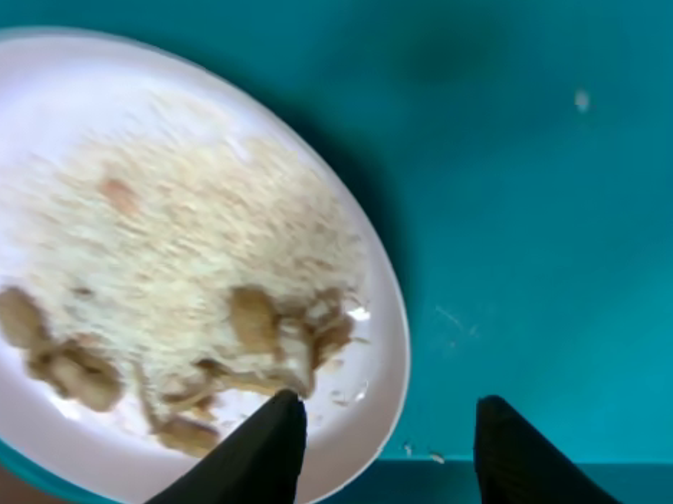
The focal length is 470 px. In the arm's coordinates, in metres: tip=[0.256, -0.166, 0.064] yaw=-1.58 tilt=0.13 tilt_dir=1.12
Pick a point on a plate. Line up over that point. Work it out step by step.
Plate: at (13, 68)
Going straight down, the gripper lands at: (407, 295)
Offset right in the picture ≈ -0.110 m
Offset up in the picture ≈ 0.064 m
Picture right, in the arm's axes = (cos(yaw), sin(yaw)) = (cos(-1.58), sin(-1.58)) = (-0.009, -1.000)
Picture up, in the arm's axes = (-sin(yaw), cos(yaw)) = (1.000, -0.009)
Move = offset right × picture right + offset up × picture up = -0.110 × (-0.009, -1.000) + 0.064 × (1.000, -0.009) = (0.065, 0.109) m
New position = tip + move = (0.256, -0.166) + (0.065, 0.109) = (0.321, -0.057) m
Distance to move = √(0.065² + 0.109²) = 0.127 m
Lined up before the move (within 0.02 m)? 0.127 ≥ 0.02, so no
